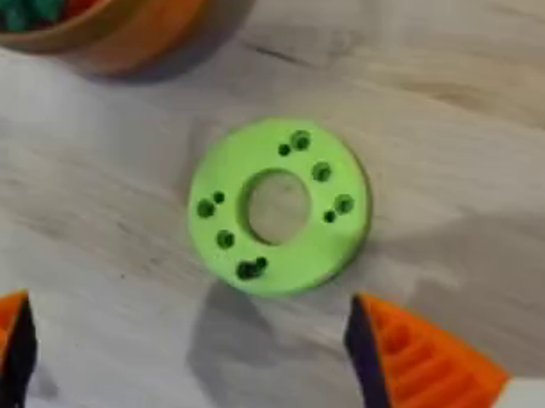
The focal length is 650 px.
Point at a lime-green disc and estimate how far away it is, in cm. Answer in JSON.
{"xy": [275, 145], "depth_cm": 32.6}
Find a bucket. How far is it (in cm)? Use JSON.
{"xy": [138, 24], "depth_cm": 29.5}
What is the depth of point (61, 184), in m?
0.383
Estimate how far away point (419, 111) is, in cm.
32.4
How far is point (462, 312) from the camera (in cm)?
31.7
